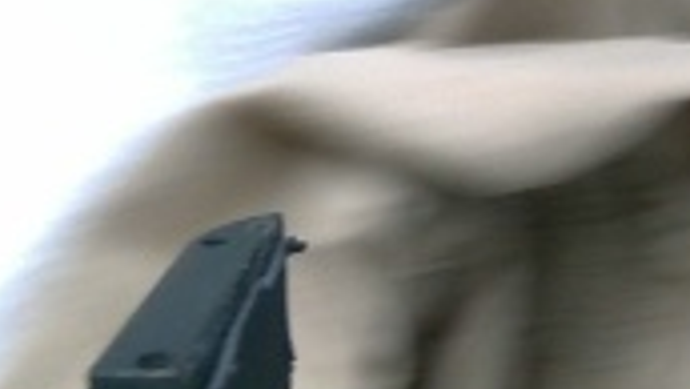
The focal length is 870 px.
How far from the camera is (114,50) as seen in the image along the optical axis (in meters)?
0.307

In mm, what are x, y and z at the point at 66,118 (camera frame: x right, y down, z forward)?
(-87, -24, 288)

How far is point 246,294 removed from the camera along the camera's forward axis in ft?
0.280

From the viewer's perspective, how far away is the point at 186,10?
0.320 m

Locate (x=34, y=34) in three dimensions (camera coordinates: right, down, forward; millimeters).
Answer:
(-104, -54, 309)

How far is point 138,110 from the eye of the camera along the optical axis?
0.959ft

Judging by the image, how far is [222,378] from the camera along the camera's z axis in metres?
0.076

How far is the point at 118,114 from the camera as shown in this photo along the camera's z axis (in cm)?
29.0

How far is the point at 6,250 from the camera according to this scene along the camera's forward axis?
259 mm

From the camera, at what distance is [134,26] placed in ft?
1.030

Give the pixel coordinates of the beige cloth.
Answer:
(539, 338)
